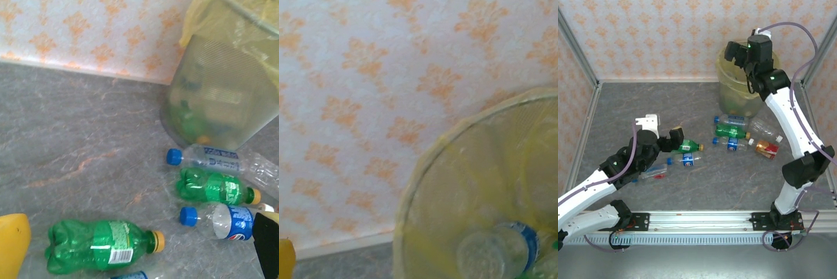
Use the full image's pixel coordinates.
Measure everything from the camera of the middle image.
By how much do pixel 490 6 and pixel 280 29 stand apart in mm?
233

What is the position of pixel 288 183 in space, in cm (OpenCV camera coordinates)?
(-22.1, 7.6, 54.1)

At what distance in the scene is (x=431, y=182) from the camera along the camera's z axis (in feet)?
0.975

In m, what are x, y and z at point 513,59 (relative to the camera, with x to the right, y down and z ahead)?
(0.116, -0.097, 0.360)

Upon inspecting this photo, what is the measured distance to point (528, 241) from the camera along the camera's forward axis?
0.355 m

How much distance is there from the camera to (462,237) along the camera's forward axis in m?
0.337

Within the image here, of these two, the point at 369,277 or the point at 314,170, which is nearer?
the point at 314,170

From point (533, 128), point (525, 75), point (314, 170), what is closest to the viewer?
point (533, 128)

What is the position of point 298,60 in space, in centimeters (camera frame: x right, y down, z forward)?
(-14.2, -9.5, 37.6)

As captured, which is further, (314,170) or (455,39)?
(314,170)

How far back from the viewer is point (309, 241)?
26.41 inches

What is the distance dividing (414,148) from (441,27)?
195mm

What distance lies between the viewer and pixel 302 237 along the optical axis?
662 millimetres

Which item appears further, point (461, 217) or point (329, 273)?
point (329, 273)

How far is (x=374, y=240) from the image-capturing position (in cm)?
61.6

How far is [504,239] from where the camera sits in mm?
341

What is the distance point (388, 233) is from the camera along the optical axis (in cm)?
61.5

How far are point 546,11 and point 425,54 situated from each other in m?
0.143

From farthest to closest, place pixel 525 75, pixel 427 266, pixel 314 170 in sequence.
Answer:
pixel 314 170
pixel 525 75
pixel 427 266

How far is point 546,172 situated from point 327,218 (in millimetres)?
434

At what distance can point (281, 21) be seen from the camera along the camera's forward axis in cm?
34.5

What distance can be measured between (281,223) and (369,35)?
451 mm

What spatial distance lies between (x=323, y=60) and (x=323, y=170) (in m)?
0.206
